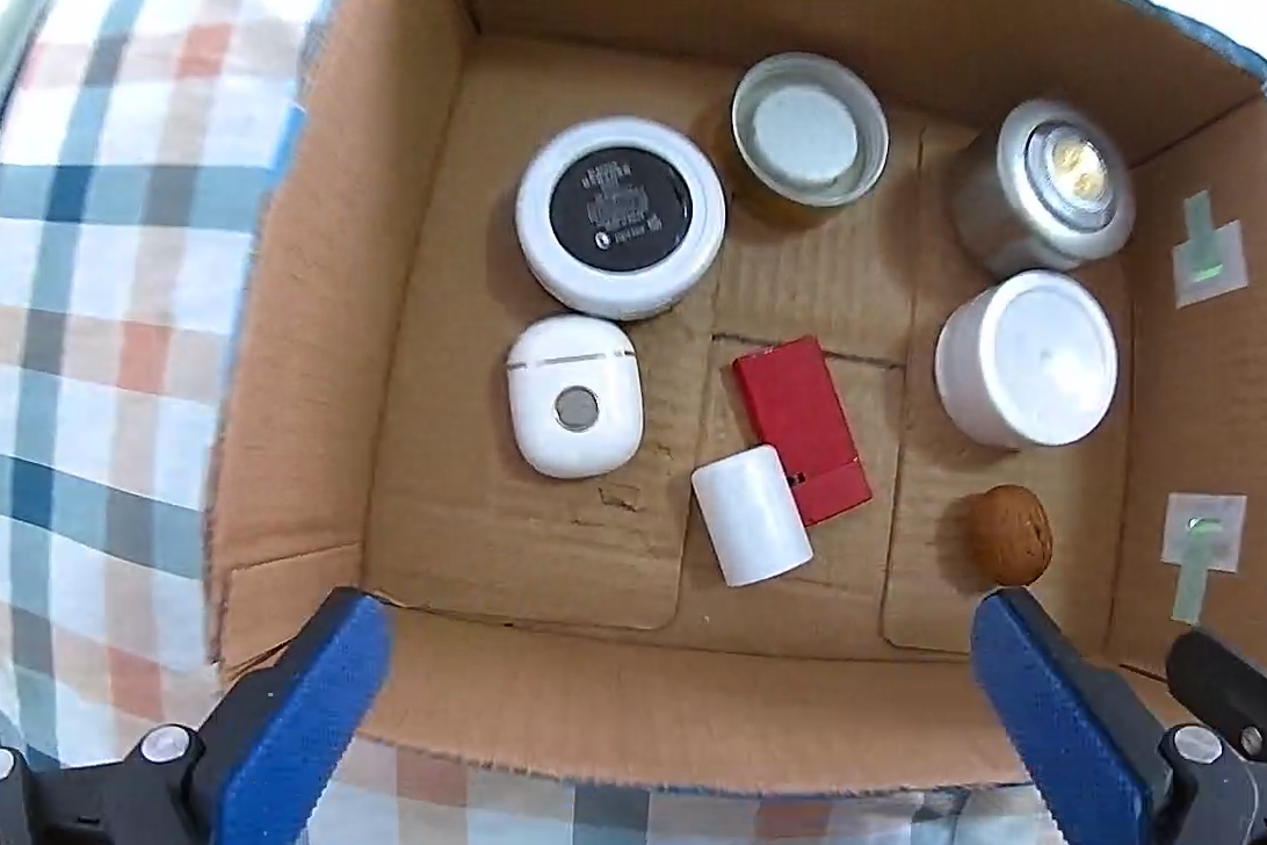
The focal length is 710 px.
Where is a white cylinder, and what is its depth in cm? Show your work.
Pixel: (750, 529)
Edge pixels: (729, 456), (772, 577)
Span in pixels = sqrt((772 - 729)^2 + (577 - 456)^2) = 128 px
Physical span ≈ 4.2 cm
Depth = focal length * physical span / span in pixels = 710 * 4.2 / 128 = 23.3 cm
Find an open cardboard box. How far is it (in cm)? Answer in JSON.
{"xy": [395, 244], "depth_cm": 22.9}
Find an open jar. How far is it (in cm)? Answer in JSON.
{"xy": [810, 128], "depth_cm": 25.2}
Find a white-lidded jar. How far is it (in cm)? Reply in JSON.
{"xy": [1026, 356], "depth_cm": 23.3}
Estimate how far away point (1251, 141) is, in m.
0.205
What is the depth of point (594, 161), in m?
0.235
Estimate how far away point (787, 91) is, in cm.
25.1
